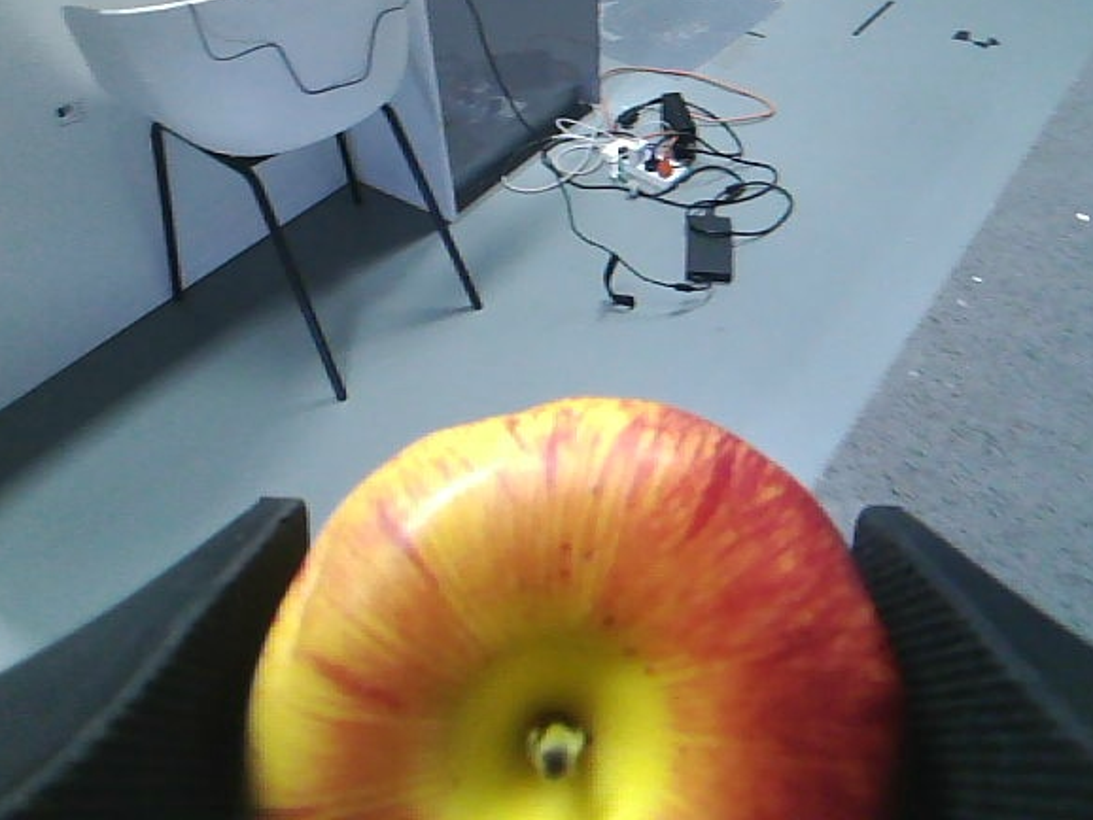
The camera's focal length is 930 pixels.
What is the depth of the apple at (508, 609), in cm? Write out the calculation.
Actual span ≈ 6.0 cm
Edge pixels: (280, 609), (872, 609)
Span in the image = 872 − 280 = 592 px
Depth = focal length × actual span / span in the image = 930 × 6.0 / 592 = 9.4 cm
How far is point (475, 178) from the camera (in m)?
2.23
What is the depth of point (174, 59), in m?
1.33
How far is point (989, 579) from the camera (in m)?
0.10
